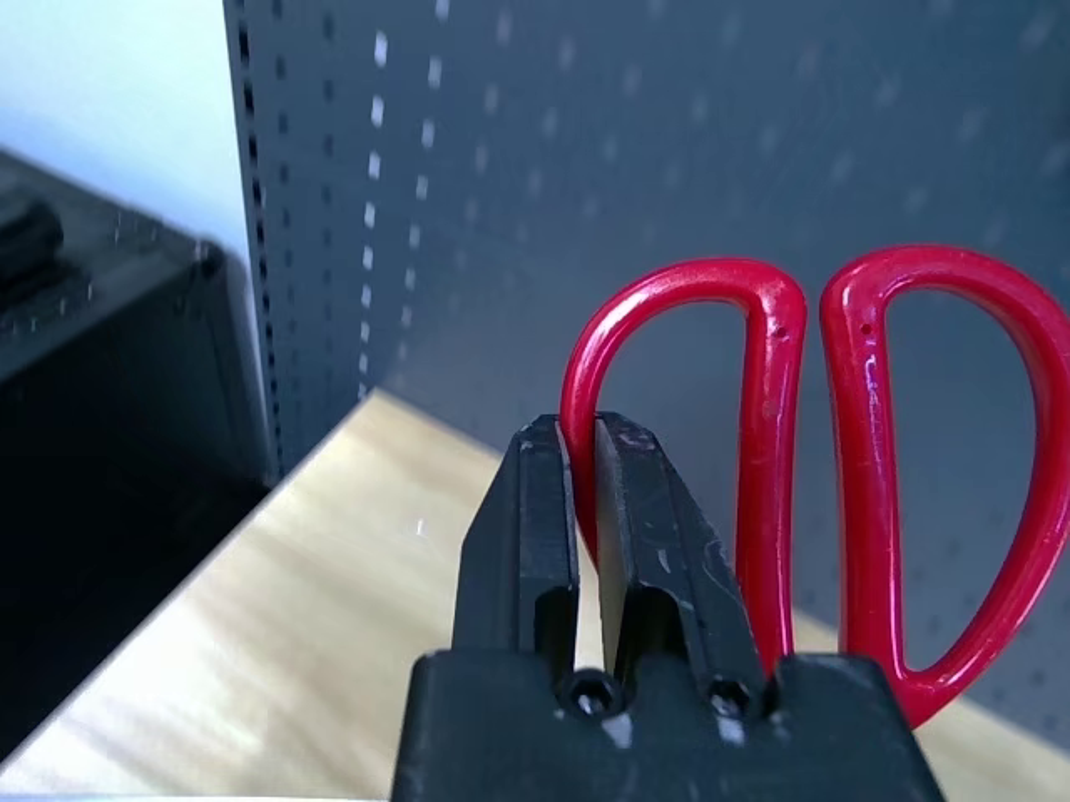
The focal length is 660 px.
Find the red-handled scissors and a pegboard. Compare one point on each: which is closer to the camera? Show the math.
Red-handled scissors: pixel (856, 299), depth ≈ 10.5 cm
Pegboard: pixel (470, 166), depth ≈ 26.1 cm
Comparison: 10.5 < 26.1
Closer: red-handled scissors
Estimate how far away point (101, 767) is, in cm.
23.3
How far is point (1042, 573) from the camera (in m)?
0.105
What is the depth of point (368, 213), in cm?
29.9
